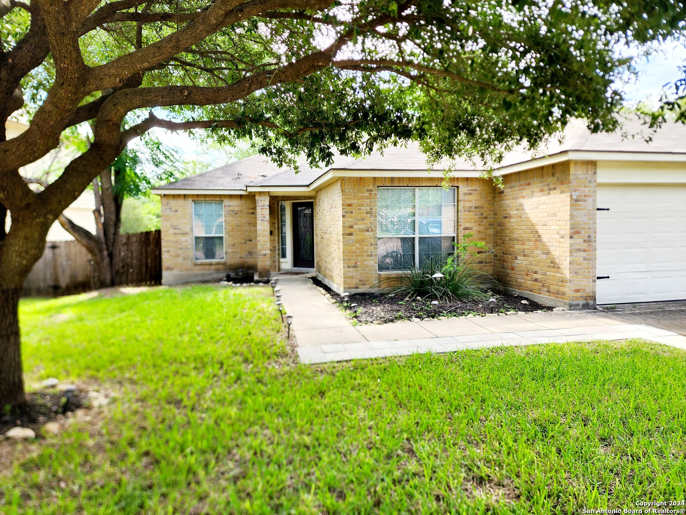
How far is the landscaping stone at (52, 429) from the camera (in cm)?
303.5
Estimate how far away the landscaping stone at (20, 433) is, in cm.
304.9
